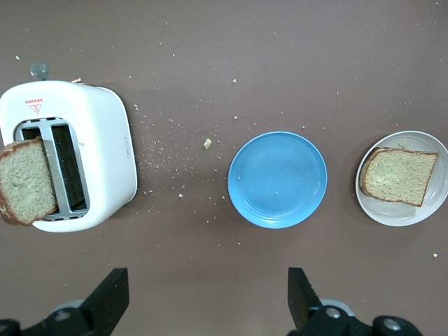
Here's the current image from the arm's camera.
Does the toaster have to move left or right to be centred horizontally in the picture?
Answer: right
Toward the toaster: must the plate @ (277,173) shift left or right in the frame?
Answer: left
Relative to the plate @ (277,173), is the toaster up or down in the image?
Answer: up
